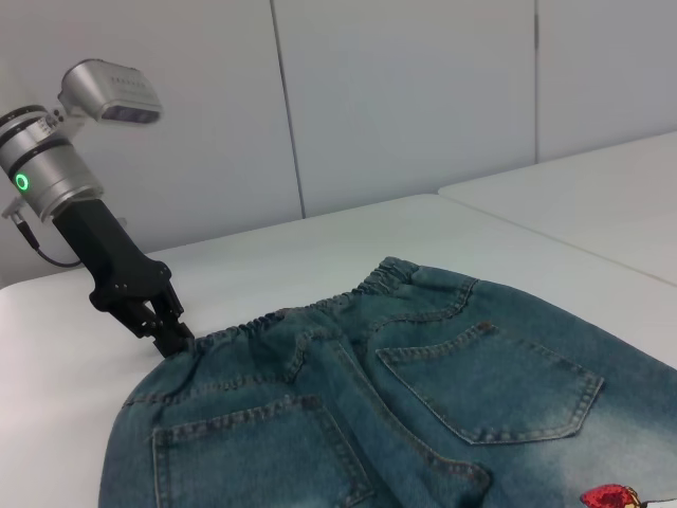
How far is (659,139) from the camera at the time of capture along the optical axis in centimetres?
105.5

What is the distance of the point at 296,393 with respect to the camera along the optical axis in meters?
0.456

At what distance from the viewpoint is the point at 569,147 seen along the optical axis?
3.313ft

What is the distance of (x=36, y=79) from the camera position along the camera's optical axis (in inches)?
29.47

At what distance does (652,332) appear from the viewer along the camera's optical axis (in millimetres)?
486

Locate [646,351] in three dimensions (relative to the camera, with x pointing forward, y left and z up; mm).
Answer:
(460, -214, -69)

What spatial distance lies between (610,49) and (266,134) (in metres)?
0.536

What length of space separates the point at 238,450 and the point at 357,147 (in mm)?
570

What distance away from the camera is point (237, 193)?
86.8 cm

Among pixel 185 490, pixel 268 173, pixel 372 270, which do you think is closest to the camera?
pixel 185 490

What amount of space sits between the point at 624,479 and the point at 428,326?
20.3cm

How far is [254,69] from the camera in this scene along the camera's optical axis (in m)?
0.816

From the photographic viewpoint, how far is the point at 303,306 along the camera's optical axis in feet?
2.013

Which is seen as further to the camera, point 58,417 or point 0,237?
point 0,237

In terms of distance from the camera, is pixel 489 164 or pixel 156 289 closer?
pixel 156 289

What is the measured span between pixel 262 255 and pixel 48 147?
1.008 feet

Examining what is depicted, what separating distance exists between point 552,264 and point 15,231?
2.106 ft

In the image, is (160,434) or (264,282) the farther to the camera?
(264,282)

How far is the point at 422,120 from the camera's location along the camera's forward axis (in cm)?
91.4

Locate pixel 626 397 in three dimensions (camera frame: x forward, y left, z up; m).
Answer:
(0.404, -0.176, -0.089)

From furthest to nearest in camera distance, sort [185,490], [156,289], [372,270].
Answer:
[372,270]
[156,289]
[185,490]

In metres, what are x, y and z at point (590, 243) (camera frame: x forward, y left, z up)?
(0.671, -0.255, 0.012)
